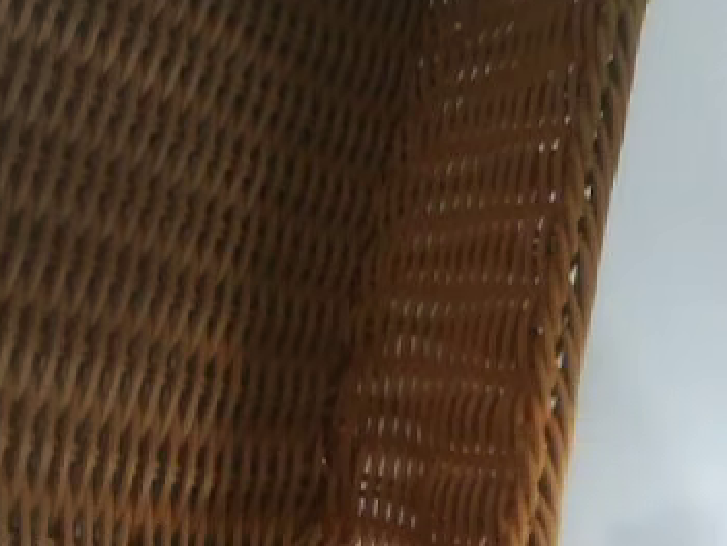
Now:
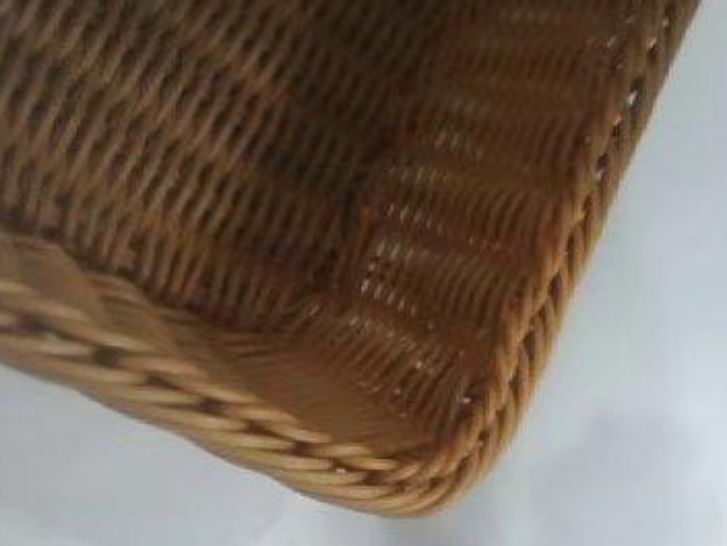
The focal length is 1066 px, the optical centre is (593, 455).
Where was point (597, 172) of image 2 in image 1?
[558, 358]
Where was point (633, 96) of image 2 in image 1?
[574, 273]
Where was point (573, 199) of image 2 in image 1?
[540, 393]
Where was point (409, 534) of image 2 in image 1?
out of view
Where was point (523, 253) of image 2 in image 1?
[506, 456]
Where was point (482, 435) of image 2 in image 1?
out of view
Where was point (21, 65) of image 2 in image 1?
out of view
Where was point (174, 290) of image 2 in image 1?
out of view
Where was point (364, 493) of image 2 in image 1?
out of view
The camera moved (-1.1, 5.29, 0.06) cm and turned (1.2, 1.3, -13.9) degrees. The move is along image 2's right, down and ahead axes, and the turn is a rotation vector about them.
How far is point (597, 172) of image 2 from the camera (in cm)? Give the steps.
In image 1: (558, 358)
Lens distortion: small
Corrected for the turn = (558, 358) rotated by (-1.2, -1.3, 13.9) degrees = (556, 372)
Disparity in y = 372 - 172 = 200 px
Pixels from centre = 372 - 455 = -83 px
Depth = (focal length × move down - pixels from centre × move ahead) / disparity = (1066 × 5.29 - (-83) × 0.06) / 200 = (5639.14 - (-4.98)) / 200 = 5644.12 / 200 = 28.2 cm
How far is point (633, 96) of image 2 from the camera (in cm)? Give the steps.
In image 1: (574, 273)
Lens distortion: small
Corrected for the turn = (574, 273) rotated by (-1.2, -1.3, 13.9) degrees = (592, 293)
Disparity in y = 293 - 96 = 197 px
Pixels from centre = 293 - 455 = -162 px
Depth = (focal length × move down - pixels from centre × move ahead) / disparity = (1066 × 5.29 - (-162) × 0.06) / 197 = (5639.14 - (-9.72)) / 197 = 5648.86 / 197 = 28.7 cm
